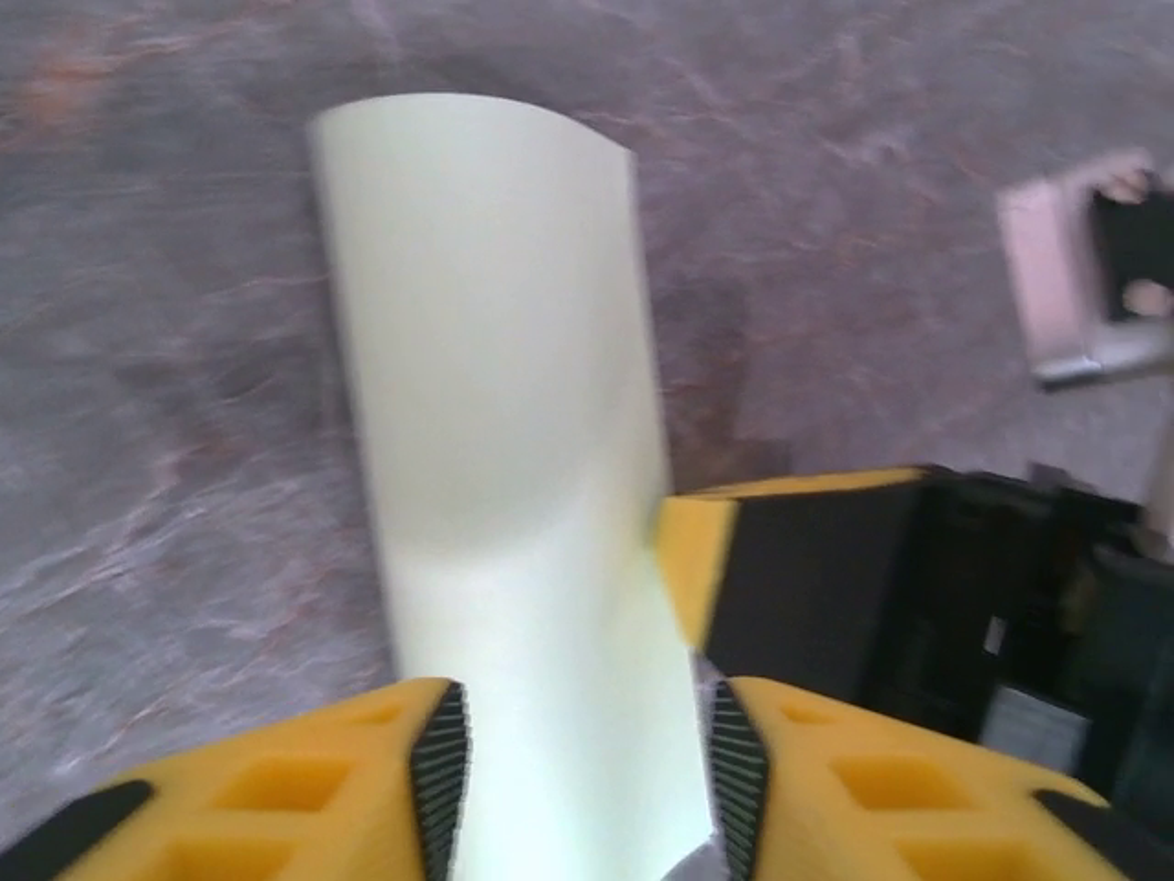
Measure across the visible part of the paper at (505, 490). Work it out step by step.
Actual size ~ 7.6 cm
Edges: (371, 507), (666, 471)
Size in the image = sqrt((666 - 371)**2 + (507 - 471)**2) = 297 px
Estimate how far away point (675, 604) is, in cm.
17.0
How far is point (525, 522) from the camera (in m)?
0.166
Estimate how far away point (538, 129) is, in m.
0.161
